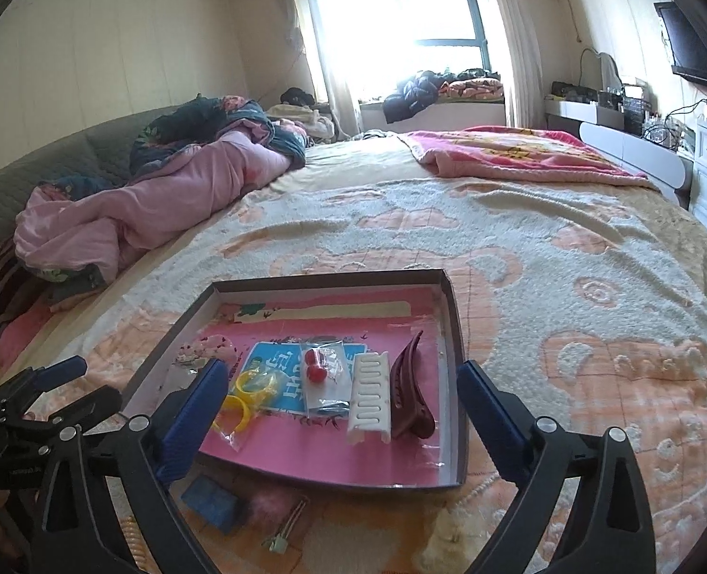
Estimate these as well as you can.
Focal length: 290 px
- Distance of the point near [213, 496] from the lens? No need to be exact.
- Looks like 14 cm.
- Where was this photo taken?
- On a bed in a bedroom
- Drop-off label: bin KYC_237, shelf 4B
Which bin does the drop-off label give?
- Bin KYC_237
- From this vantage point, how far off is pixel [96, 250]? No need to be exact.
- It's about 53 cm away.
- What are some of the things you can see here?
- There is a shallow box holding a dark red hair clip, yellow scissors and other small items, with blankets, a window and robot grippers also in view.
- distance from camera to the dark red hair clip near [409, 394]? No need to be exact.
- Approximately 19 cm.
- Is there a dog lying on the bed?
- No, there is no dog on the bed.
- What's the depth of pixel [335, 140] in this frame? No need to be exact.
- Pixel [335, 140] sits about 224 cm away.
